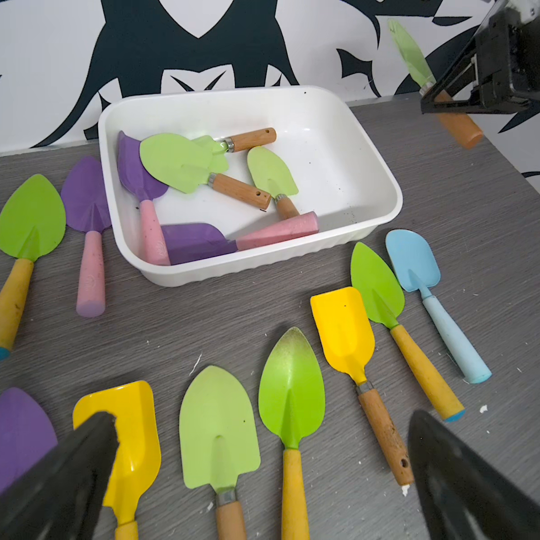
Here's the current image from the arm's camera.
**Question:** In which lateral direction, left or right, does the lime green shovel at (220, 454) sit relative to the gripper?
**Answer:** Left.

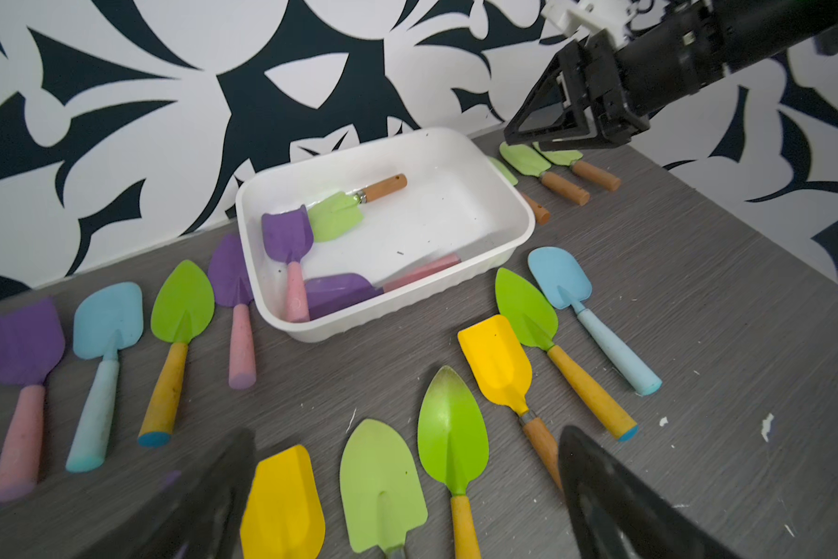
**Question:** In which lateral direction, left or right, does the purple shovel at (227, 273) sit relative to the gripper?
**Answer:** Left.

